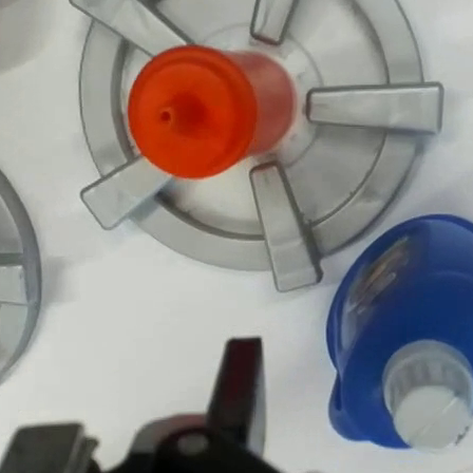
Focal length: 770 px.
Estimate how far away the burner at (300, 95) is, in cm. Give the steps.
Real size ≈ 13.5 cm
Endpoints: (82, 108), (441, 87)
Size in the image = sqrt((441 - 82)^2 + (108 - 87)^2) = 360 px
Distance = focal length * real size / size in the image = 770 * 13.5 / 360 = 28.9 cm
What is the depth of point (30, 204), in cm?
31.2
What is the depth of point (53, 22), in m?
0.294
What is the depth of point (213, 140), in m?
0.204
